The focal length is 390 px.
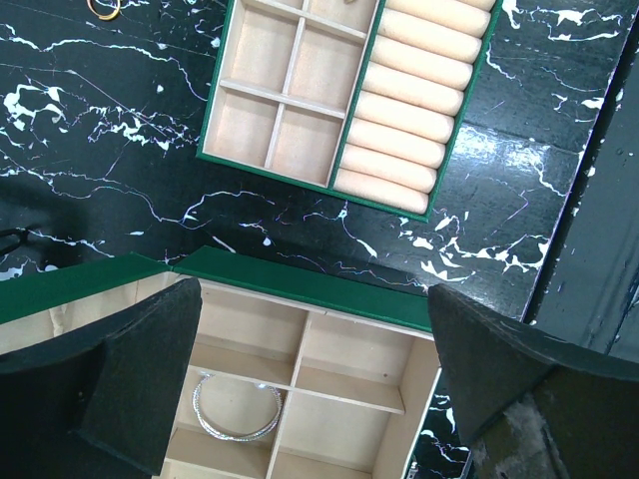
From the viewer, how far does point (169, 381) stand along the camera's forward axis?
117 millimetres

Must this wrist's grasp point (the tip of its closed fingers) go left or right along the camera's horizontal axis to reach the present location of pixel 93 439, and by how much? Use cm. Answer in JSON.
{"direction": "left", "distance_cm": 4.4}

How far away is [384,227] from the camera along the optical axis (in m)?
0.276

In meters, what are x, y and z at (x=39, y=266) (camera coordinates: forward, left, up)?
(0.290, 0.212, -0.018)

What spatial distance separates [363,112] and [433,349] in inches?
6.11

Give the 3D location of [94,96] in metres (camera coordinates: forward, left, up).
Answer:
(0.263, 0.155, 0.100)

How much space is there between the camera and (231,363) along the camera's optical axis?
0.904 ft

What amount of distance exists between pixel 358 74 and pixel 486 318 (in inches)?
7.04

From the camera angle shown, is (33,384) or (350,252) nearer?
(33,384)

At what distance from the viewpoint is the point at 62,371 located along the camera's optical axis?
0.224ft

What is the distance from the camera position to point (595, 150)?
0.260m

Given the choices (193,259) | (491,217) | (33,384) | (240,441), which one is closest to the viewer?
(33,384)

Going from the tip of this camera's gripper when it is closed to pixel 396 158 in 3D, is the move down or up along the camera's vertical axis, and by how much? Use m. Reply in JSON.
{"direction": "up", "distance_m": 0.074}

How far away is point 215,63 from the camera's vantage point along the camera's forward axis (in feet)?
0.840

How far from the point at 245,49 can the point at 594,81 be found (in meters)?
0.228

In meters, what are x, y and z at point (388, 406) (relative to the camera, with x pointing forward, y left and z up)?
(0.268, -0.047, -0.113)

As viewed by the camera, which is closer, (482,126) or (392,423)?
(482,126)

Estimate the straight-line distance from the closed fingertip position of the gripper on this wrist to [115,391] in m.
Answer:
0.078

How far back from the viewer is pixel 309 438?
0.306m

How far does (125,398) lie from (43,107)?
26.2cm

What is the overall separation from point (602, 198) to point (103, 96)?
349 mm

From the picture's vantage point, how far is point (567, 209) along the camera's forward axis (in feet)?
0.881

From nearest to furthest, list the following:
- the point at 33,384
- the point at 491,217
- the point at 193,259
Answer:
the point at 33,384 < the point at 193,259 < the point at 491,217

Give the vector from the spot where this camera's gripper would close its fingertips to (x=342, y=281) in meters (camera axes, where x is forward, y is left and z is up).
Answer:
(0.126, -0.017, -0.008)

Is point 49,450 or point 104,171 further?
point 104,171

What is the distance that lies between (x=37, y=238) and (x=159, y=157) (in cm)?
11.3

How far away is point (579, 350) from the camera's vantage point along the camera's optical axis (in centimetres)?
8.6
